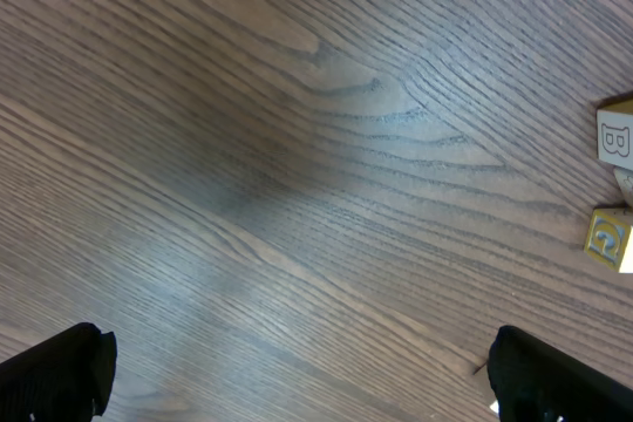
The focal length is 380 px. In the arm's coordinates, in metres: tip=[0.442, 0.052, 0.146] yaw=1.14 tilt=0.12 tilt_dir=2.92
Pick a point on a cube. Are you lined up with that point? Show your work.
Cube: at (630, 121)
Where the gripper would land: (293, 184)
Gap right in the picture ≈ 0.172 m
Gap up in the picture ≈ 0.045 m
Picture right, in the arm's axes = (cos(yaw), sin(yaw)) = (cos(1.14), sin(1.14)) = (0.418, 0.909)
Picture up, in the arm's axes = (-sin(yaw), cos(yaw)) = (-0.909, 0.418)
Move = gap right × picture right + gap up × picture up = 0.172 × (0.418, 0.909) + 0.045 × (-0.909, 0.418) = (0.031, 0.175) m
Target = tip + move = (0.442, 0.052) + (0.031, 0.175) = (0.473, 0.227) m
Distance to move = √(0.031² + 0.175²) = 0.178 m
Lined up (within 0.02 m)? 0.178 ≥ 0.02, so no
